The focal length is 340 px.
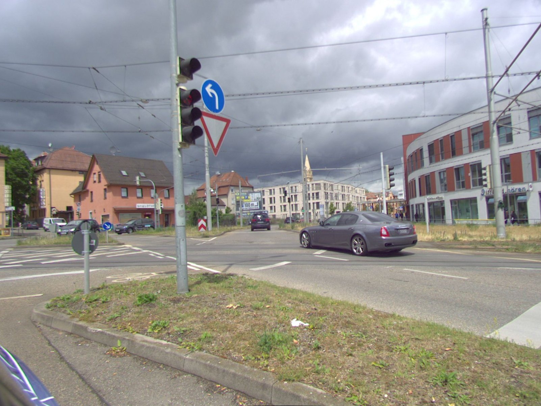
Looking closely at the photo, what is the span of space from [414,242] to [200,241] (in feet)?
48.6

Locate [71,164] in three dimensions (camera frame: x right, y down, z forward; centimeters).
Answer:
(-3846, -727, 6719)

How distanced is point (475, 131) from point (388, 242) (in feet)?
112

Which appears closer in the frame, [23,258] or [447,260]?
[447,260]

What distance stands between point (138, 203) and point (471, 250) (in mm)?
45737

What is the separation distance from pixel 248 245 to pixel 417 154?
131 ft

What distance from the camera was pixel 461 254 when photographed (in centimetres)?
1110

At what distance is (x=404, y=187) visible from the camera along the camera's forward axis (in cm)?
6923

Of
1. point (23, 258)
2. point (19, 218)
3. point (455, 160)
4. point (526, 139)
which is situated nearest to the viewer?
point (23, 258)

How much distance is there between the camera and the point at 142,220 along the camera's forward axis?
49.5 meters

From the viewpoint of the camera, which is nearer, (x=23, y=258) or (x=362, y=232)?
(x=362, y=232)

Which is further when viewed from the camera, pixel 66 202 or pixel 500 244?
pixel 66 202

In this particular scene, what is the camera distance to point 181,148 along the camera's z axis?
504 cm

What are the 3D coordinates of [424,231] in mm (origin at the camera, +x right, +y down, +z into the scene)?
(4547, 829, 9714)

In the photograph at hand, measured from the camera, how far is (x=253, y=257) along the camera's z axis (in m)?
11.9

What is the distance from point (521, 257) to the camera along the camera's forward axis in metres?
9.90

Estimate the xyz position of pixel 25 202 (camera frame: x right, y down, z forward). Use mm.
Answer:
(-42728, -83, 61298)

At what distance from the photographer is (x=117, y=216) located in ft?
154

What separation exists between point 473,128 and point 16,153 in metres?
80.5

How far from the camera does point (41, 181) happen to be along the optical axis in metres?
65.3

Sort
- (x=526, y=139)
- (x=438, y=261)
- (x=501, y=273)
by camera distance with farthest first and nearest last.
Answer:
1. (x=526, y=139)
2. (x=438, y=261)
3. (x=501, y=273)

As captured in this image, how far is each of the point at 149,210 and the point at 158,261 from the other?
40344mm

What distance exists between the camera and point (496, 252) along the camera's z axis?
37.5 feet
